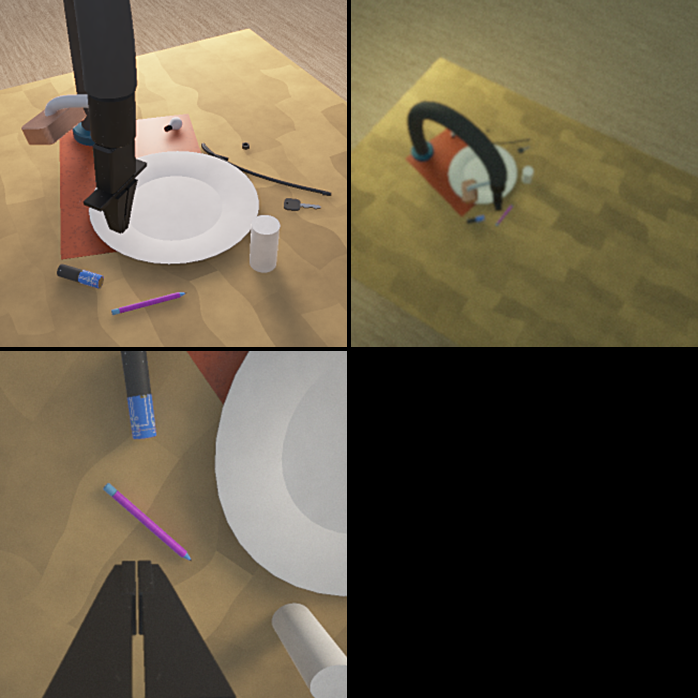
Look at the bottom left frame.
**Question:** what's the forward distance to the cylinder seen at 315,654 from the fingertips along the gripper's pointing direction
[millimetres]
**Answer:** 66

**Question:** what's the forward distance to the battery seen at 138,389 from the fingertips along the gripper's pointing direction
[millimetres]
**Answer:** 121

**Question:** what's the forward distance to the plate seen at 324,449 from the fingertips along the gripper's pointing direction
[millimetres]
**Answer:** 128

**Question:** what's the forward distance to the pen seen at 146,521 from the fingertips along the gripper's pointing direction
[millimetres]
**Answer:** 127

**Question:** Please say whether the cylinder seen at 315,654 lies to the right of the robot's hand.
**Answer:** Yes

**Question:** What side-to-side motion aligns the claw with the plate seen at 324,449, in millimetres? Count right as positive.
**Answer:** 152

